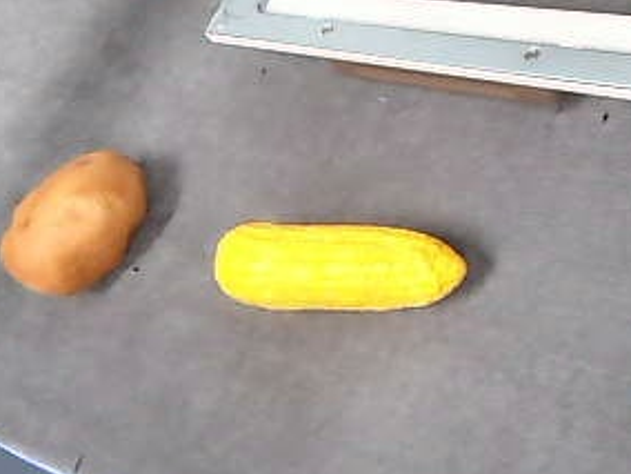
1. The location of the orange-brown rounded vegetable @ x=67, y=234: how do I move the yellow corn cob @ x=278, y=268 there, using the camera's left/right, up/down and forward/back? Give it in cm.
12.0 centimeters left, 1.2 centimeters up, 6.9 centimeters forward
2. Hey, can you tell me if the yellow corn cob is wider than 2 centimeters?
yes
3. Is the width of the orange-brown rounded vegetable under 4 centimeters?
no
